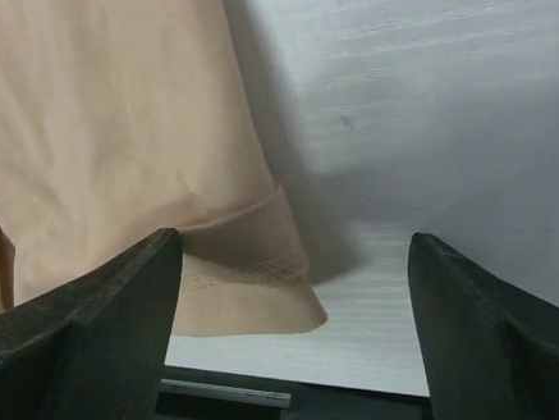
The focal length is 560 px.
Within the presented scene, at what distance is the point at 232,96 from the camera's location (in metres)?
0.144

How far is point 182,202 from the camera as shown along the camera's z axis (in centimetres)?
16.8

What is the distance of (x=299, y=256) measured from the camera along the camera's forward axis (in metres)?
0.156

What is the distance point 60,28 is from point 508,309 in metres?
0.140

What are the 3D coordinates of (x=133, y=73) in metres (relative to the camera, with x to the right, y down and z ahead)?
(-0.041, -0.038, 0.156)

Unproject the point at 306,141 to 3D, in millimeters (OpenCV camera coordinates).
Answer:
(7, -18, 142)

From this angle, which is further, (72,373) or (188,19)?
(188,19)

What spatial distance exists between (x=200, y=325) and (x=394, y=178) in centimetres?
8.3

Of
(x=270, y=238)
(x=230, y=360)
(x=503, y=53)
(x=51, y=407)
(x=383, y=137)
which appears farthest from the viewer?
(x=230, y=360)

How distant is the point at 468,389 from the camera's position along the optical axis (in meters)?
0.096

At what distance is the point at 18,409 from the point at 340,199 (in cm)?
9.7

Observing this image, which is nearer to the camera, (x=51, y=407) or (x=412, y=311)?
(x=51, y=407)

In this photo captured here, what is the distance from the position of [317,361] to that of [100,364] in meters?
0.102

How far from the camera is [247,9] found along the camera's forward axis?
0.432 ft

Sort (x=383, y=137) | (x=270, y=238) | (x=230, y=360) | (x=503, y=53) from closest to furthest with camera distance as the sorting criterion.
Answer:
(x=503, y=53), (x=383, y=137), (x=270, y=238), (x=230, y=360)

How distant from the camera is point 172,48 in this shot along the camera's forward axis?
0.478 ft

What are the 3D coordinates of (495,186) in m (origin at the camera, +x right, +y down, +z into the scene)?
(0.050, -0.006, 0.127)

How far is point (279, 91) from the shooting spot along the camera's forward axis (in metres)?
0.139

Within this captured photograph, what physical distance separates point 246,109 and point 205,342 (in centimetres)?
9.3

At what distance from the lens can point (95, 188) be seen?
18.5 centimetres

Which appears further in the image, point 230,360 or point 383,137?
point 230,360

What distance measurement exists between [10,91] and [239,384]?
0.424ft

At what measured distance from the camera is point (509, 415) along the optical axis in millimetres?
78
